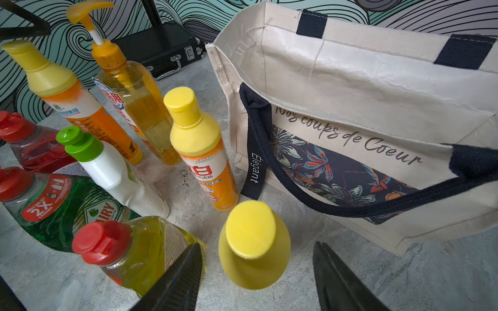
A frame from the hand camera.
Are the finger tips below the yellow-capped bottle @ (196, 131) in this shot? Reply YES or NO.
YES.

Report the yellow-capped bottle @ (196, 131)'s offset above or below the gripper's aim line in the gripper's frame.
It's 0.029m up.

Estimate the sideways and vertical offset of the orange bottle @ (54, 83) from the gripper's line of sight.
Roughly 0.281m left and 0.061m up.

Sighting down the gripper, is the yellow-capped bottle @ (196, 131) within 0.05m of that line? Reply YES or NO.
NO

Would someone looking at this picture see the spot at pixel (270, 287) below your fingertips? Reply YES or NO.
YES.

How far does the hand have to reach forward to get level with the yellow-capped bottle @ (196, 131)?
0.101m forward.

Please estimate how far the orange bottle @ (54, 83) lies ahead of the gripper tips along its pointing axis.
Still 0.194m.

